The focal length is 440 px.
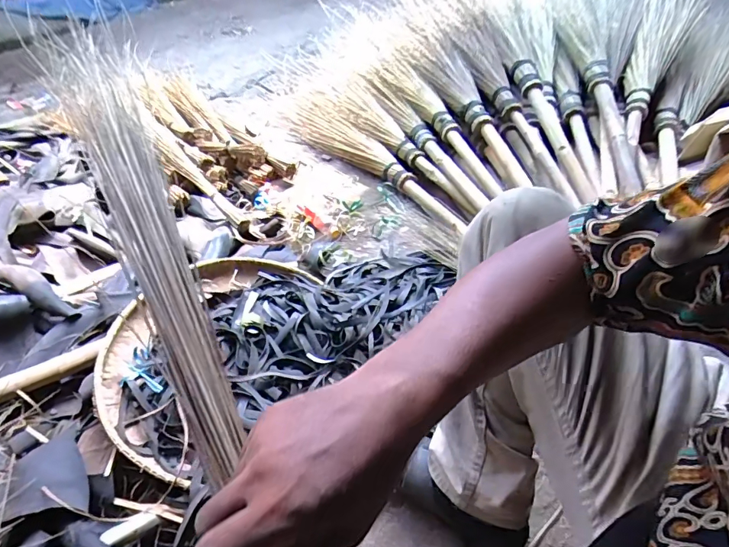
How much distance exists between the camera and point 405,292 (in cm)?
100.7

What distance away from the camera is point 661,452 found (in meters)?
0.410

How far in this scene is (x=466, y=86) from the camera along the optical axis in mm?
1348

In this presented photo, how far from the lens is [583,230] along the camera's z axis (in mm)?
341

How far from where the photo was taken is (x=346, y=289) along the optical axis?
1.053m

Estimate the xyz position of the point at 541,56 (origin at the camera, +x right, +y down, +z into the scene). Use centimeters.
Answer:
(53.7, -66.9, 144.7)

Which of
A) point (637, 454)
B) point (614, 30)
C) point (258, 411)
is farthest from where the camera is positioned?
point (614, 30)

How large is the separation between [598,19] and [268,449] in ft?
6.099

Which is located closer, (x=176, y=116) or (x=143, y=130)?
(x=143, y=130)

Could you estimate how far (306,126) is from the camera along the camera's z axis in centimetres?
157.9

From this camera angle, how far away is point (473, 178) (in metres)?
1.273

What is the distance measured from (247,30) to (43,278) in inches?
65.27

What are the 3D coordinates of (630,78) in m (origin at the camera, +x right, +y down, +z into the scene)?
(0.770, -0.571, 1.400)

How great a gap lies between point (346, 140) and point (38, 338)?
1.048m

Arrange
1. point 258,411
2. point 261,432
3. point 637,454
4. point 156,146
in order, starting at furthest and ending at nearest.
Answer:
point 156,146
point 258,411
point 637,454
point 261,432

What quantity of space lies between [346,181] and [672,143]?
0.903 m

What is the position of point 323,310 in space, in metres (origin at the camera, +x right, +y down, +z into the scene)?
(-0.093, 0.080, 0.953)

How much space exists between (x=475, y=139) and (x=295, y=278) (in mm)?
684

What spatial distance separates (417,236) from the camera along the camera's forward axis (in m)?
1.220

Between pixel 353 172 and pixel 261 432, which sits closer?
pixel 261 432

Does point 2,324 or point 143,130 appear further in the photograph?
point 143,130

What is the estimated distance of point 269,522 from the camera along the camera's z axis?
220 mm

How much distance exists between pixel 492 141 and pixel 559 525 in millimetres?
985
